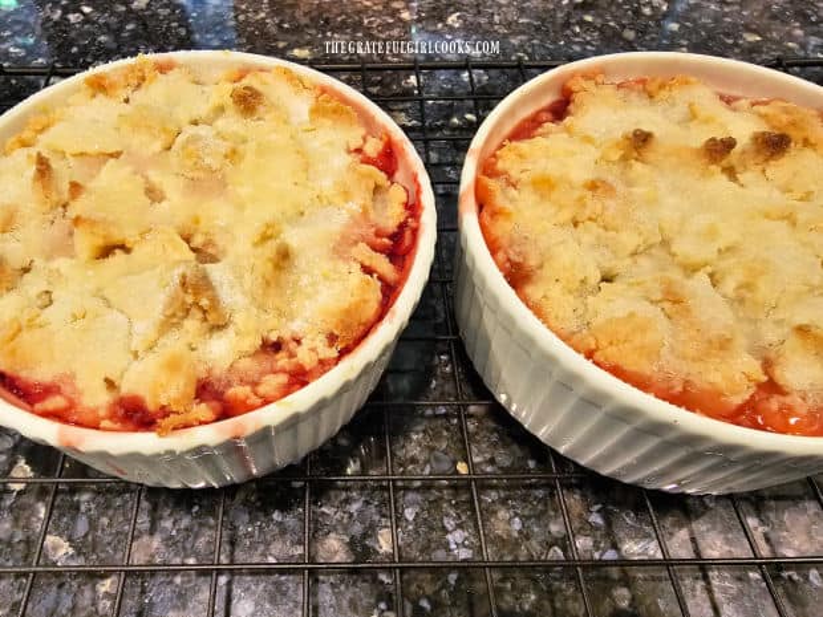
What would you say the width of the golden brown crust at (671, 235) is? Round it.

Just about 11cm.

